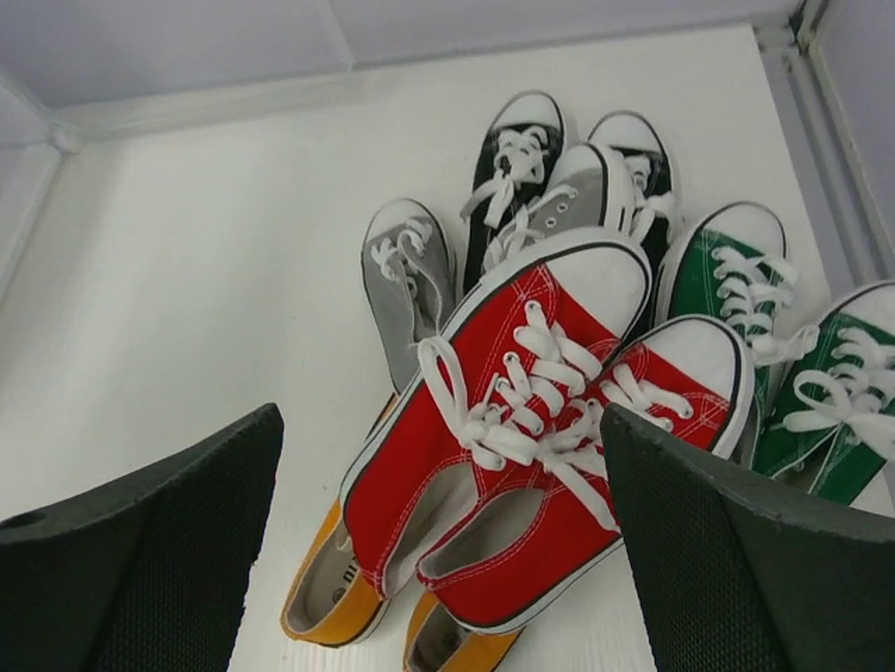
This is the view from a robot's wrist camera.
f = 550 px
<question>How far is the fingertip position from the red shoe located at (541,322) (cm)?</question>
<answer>17.2 cm</answer>
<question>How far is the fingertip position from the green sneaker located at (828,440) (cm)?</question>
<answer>31.3 cm</answer>
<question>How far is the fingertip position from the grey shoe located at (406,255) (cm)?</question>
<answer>26.6 cm</answer>
